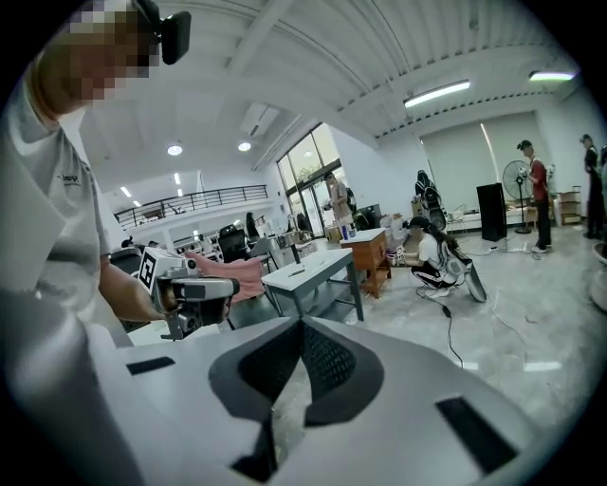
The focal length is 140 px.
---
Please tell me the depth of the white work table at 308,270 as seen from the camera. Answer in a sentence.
The distance between the lens and the white work table at 308,270 is 1.04 metres.

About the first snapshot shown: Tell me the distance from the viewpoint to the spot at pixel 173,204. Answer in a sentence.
The spot at pixel 173,204 sits 4.87 metres from the camera.

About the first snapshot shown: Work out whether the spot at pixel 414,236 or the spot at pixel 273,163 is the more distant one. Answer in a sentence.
Of the spot at pixel 414,236 and the spot at pixel 273,163, the one farther from the camera is the spot at pixel 273,163.

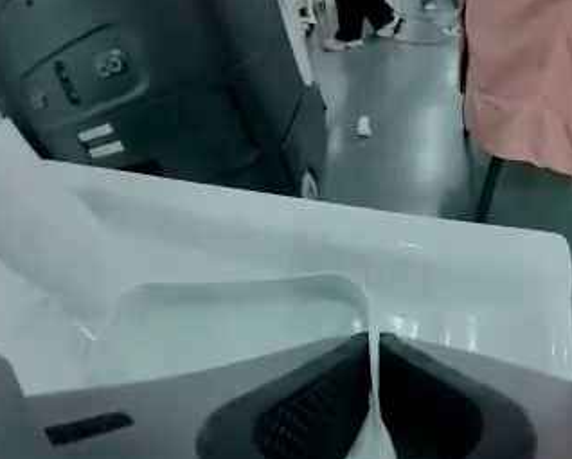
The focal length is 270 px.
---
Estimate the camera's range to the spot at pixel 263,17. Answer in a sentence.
The camera sees the spot at pixel 263,17 at a depth of 0.44 metres.

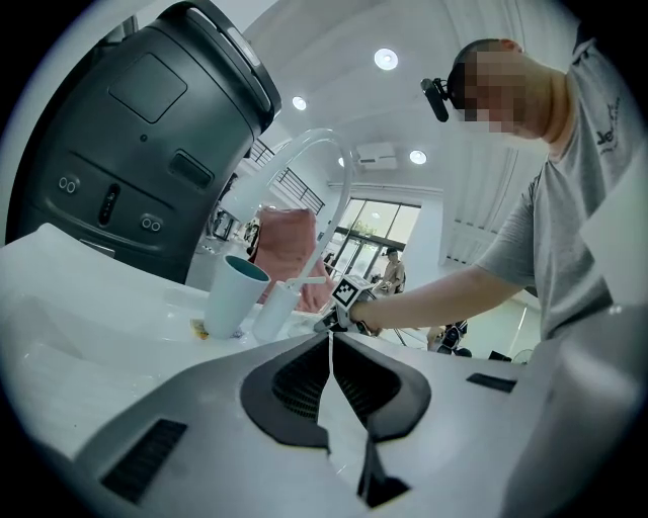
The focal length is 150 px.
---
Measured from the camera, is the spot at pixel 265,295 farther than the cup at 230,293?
Yes

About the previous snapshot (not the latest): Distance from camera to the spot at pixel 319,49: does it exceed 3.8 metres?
No

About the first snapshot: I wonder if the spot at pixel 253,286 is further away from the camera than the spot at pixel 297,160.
No

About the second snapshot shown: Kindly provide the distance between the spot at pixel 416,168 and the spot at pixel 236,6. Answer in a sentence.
In the real scene, the spot at pixel 416,168 and the spot at pixel 236,6 are separated by 0.74 metres, point to point.

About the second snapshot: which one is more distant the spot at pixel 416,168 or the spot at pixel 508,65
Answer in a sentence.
Comparing the spot at pixel 508,65 and the spot at pixel 416,168, the more distant object is the spot at pixel 416,168.

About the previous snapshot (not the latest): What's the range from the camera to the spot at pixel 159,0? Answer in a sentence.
The distance from the camera to the spot at pixel 159,0 comes out to 0.32 metres.

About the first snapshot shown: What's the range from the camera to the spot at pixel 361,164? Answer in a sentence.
The spot at pixel 361,164 is at a depth of 3.87 metres.

